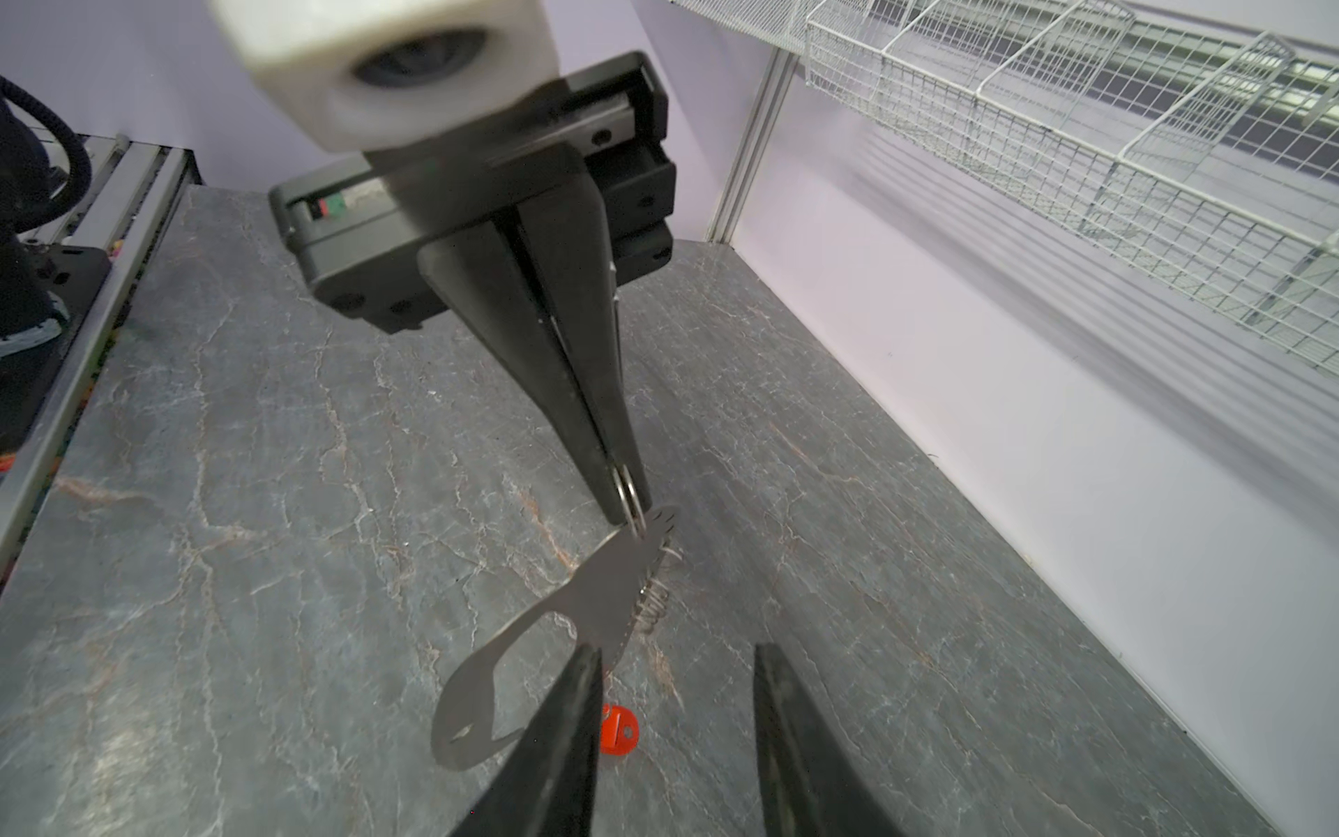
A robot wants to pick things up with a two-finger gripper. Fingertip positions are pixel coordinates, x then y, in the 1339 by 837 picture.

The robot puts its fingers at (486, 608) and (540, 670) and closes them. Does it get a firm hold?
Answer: Yes

